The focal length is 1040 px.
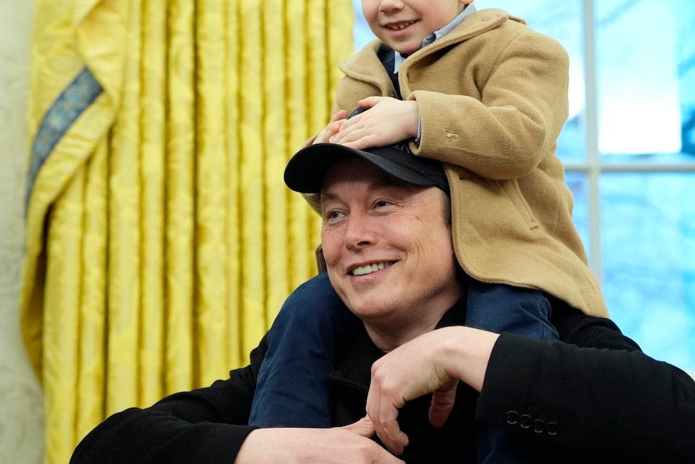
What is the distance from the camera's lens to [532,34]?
1.61 metres

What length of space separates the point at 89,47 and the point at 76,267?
56 centimetres

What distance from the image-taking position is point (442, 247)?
1478 millimetres

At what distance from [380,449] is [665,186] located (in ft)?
7.13

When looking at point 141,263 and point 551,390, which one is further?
point 141,263

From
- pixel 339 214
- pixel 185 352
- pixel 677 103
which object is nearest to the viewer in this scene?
pixel 339 214

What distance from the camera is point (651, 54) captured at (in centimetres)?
335

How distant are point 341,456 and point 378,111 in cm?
48

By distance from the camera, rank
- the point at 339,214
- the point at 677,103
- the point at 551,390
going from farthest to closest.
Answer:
the point at 677,103, the point at 339,214, the point at 551,390

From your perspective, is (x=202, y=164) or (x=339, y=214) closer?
(x=339, y=214)

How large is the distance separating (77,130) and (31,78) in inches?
8.2

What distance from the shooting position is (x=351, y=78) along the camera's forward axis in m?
1.75

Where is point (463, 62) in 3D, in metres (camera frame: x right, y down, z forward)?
(0.18, -0.26, 1.63)

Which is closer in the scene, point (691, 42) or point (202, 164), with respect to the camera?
point (202, 164)

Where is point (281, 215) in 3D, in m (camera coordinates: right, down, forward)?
(-0.17, -0.04, 2.75)

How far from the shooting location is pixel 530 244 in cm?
152

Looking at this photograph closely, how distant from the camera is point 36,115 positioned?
2.72m

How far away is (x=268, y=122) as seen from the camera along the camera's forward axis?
9.19 feet

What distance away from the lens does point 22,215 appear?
284 cm

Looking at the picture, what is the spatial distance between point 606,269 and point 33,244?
171 centimetres

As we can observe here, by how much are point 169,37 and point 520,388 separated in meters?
1.87

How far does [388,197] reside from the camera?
4.87 ft

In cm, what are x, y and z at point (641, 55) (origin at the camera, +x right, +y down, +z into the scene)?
(94, -57, 335)
